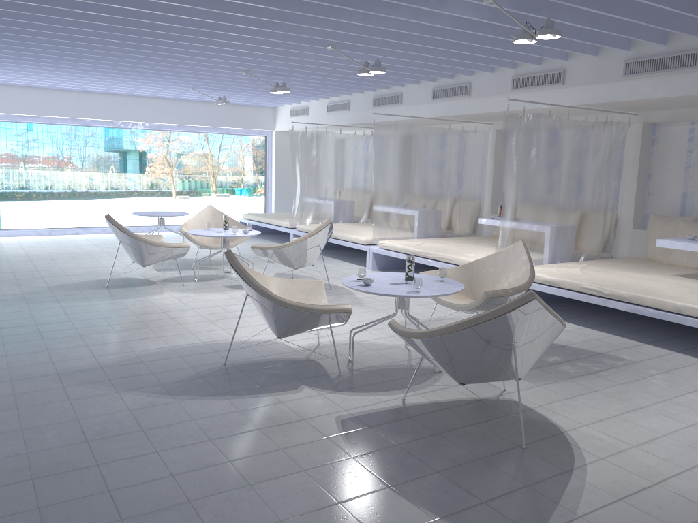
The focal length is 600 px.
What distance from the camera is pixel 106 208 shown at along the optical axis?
12.4 m

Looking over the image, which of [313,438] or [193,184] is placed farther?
[193,184]

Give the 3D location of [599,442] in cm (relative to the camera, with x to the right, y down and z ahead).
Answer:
(122, 89, 295)

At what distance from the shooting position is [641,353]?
176 inches

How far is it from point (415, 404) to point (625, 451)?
1.07 meters

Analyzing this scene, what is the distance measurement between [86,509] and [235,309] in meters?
3.23

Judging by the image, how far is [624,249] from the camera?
22.7 ft

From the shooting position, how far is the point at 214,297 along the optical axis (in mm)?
5911

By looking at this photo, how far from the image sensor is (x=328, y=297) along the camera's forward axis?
6060 millimetres

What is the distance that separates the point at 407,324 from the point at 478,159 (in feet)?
13.7

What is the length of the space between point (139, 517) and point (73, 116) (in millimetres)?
9507

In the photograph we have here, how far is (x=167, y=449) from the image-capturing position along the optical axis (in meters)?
2.75

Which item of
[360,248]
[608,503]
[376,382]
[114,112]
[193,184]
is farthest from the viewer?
[193,184]

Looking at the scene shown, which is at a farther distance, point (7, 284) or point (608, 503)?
point (7, 284)

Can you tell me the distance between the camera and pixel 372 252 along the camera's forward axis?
7.70 meters

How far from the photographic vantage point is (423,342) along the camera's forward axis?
3.00 m

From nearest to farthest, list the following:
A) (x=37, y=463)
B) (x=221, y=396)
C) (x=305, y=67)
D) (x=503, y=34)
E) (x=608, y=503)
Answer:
(x=608, y=503) → (x=37, y=463) → (x=221, y=396) → (x=503, y=34) → (x=305, y=67)

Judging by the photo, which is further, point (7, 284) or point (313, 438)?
point (7, 284)

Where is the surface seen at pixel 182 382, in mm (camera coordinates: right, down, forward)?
(-994, 722, 3605)

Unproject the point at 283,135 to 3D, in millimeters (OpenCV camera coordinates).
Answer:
(-1326, -2575, 12312)

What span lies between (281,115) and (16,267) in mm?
6118

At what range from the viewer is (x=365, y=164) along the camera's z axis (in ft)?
33.3

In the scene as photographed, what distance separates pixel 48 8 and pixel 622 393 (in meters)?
5.16
